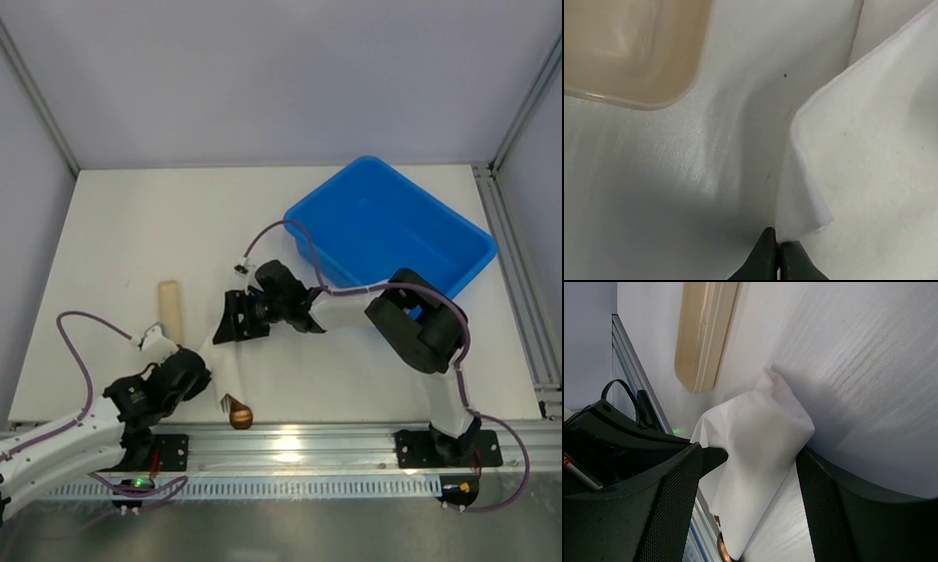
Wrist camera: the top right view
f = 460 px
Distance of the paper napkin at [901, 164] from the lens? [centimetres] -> approximately 14.7cm
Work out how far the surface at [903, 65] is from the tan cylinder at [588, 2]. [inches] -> approximately 3.5in
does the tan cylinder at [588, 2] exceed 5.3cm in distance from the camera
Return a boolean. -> true
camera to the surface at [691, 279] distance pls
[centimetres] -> approximately 13.7cm
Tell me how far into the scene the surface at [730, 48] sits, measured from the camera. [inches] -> approximately 5.2in
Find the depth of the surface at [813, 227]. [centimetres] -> approximately 12.4cm
